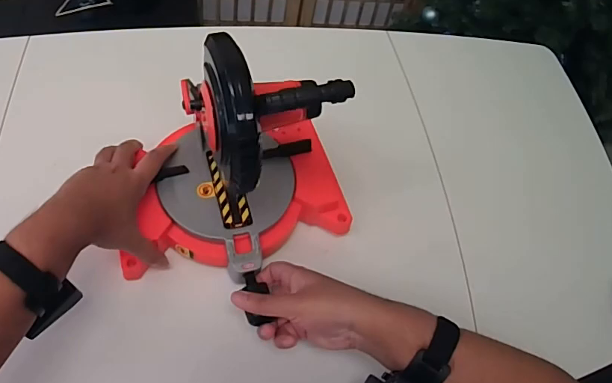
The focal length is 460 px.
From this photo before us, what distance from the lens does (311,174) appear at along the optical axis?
1.709 feet

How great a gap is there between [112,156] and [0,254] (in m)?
0.170

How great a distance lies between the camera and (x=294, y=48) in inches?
27.81

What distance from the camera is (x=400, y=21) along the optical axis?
1314 millimetres

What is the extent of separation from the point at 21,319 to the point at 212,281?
0.221 meters

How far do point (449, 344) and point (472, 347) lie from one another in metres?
0.024

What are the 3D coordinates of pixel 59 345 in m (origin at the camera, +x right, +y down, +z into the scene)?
(-0.250, 0.171, 0.418)

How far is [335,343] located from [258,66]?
44.3cm

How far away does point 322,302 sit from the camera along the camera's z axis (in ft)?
1.308

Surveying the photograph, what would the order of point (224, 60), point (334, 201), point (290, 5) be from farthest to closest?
point (290, 5), point (334, 201), point (224, 60)

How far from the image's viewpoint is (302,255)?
1.736 feet

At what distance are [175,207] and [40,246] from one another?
0.169 m

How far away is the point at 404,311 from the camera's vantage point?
1.260ft

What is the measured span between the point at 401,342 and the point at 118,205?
28.1 cm

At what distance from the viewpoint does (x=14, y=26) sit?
3.162ft

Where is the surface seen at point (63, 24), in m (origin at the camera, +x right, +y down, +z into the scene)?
(-0.618, -0.440, 1.018)

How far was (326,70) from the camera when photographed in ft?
2.288

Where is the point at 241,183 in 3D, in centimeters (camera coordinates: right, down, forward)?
(-5.3, -0.7, 37.4)

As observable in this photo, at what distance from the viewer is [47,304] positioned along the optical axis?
334 millimetres

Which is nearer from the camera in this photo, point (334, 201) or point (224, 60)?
point (224, 60)

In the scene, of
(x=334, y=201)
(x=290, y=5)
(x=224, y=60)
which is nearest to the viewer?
(x=224, y=60)

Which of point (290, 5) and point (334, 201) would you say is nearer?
point (334, 201)
